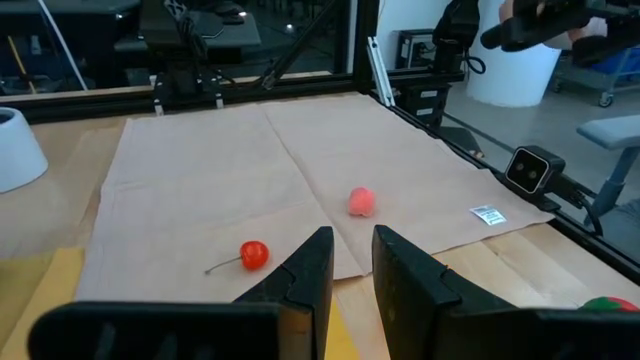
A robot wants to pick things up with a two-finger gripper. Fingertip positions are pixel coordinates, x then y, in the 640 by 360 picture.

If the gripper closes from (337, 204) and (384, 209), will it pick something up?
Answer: Yes

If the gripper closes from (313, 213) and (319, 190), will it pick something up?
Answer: No

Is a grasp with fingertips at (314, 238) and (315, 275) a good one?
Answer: No

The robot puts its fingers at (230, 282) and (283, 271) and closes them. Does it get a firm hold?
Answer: No

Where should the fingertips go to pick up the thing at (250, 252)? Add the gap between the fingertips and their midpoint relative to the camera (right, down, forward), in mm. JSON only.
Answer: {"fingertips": [[229, 264], [280, 256]], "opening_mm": 45, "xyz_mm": [-60, 68, 287]}

